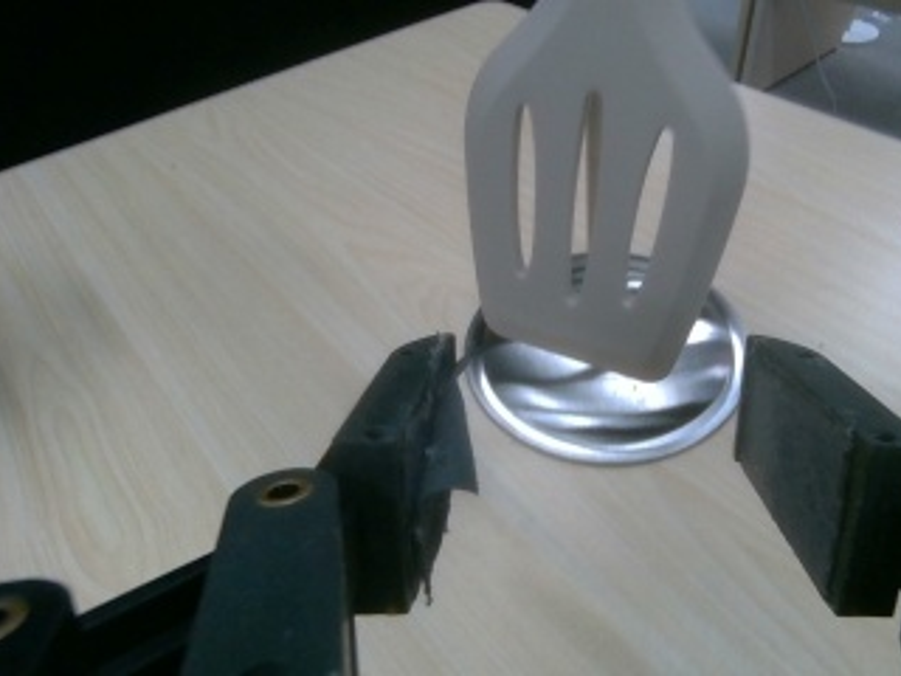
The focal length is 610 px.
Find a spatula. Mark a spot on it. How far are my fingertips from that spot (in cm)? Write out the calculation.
Where the fingertips would meet: pixel (590, 373), depth ≈ 11.2 cm
Spatula: pixel (603, 63), depth ≈ 13.8 cm
Forward = object depth - fingertip depth = 13.8 - 11.2 = 2.6 cm
Right of the fingertips ≈ 0.5 cm
Down from the fingertips ≈ -6.8 cm
Straight-line distance = √(forward² + right² + down²) = √(2.6² + 0.5² + (-6.8)²) = 7.3 cm
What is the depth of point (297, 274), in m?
0.37
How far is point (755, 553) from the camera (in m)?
0.24
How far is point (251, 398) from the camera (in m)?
0.31
